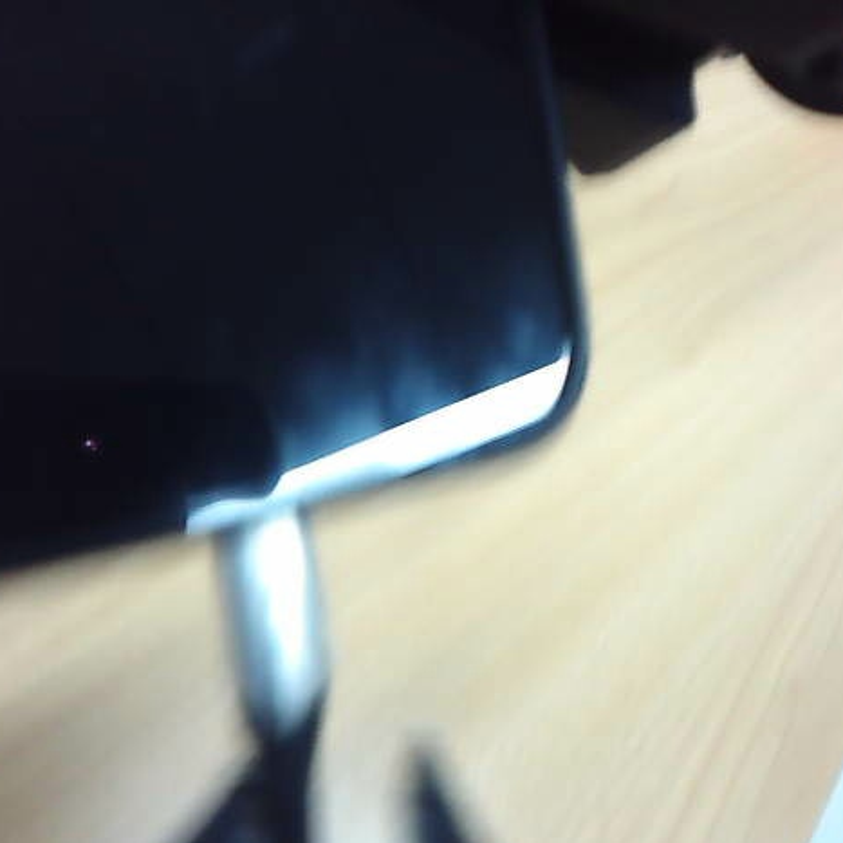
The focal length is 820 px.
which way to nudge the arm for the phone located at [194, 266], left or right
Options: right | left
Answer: left
